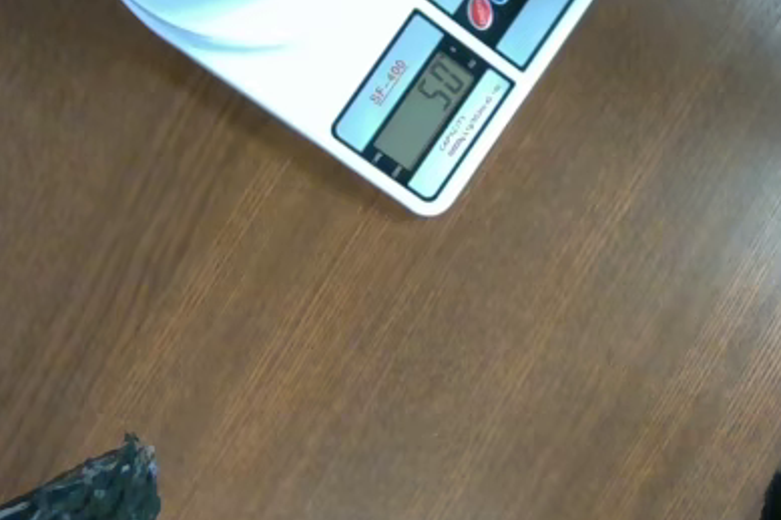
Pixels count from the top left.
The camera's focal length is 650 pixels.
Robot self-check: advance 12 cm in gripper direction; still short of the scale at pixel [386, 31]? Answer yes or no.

Yes

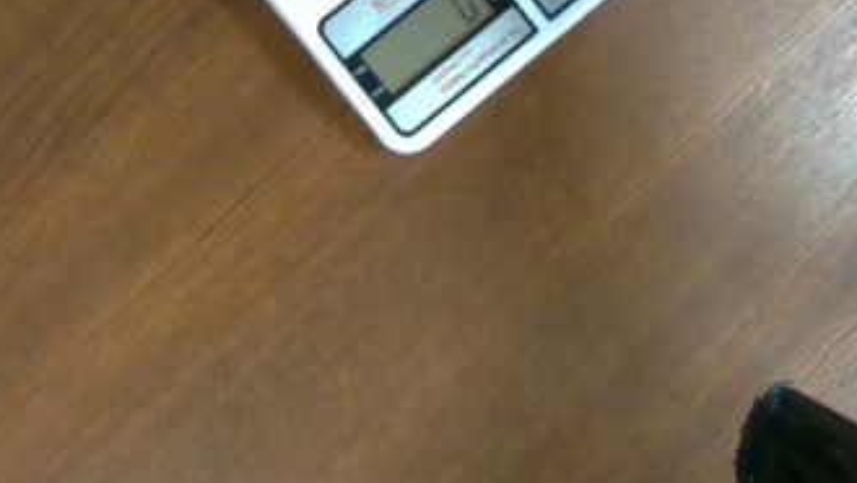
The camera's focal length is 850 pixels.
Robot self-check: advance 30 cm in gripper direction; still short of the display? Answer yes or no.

No

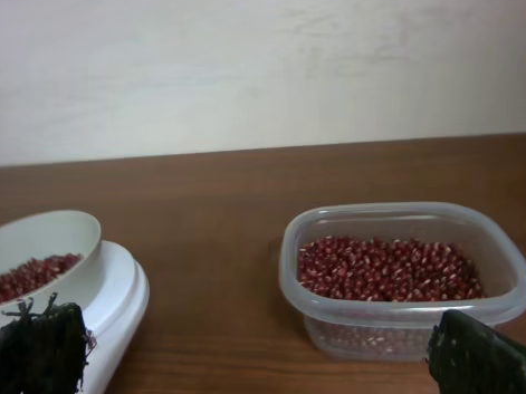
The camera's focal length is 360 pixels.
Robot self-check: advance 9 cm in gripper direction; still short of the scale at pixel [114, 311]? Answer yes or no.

Yes

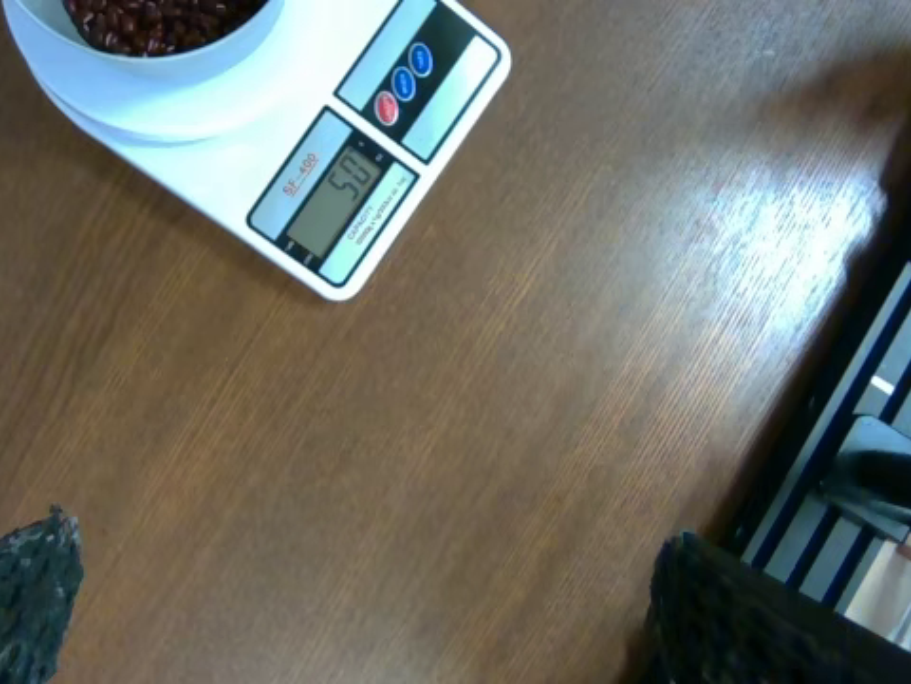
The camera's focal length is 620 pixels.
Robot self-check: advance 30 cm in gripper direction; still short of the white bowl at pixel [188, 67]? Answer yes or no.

No

